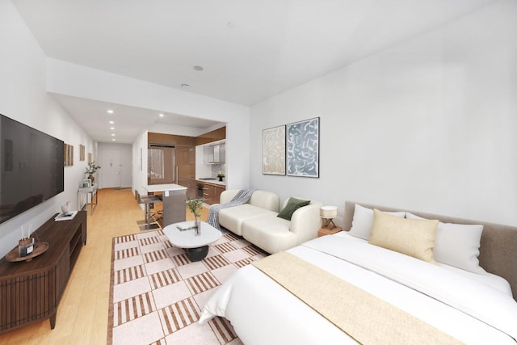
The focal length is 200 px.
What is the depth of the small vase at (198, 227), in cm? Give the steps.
Edges: (197, 217), (197, 235)
Real size ~ 27.1 cm
Size in pixels = 235 - 217 = 18 px
Depth = focal length * real size / size in pixels = 200 * 27.1 / 18 = 301.1 cm
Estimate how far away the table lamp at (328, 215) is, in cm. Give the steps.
Edges: (328, 205), (328, 228)
Real size ~ 33.7 cm
Size in pixels = 228 - 205 = 23 px
Depth = focal length * real size / size in pixels = 200 * 33.7 / 23 = 293.0 cm
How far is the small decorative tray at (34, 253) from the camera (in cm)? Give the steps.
Edges: (4, 257), (49, 247)
Real size ~ 39.5 cm
Size in pixels = sqrt((49 - 4)**2 + (257 - 247)**2) = 46 px
Depth = focal length * real size / size in pixels = 200 * 39.5 / 46 = 171.7 cm
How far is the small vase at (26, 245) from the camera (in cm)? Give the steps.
Edges: (26, 237), (26, 256)
Real size ~ 16.0 cm
Size in pixels = 256 - 237 = 19 px
Depth = focal length * real size / size in pixels = 200 * 16.0 / 19 = 168.4 cm
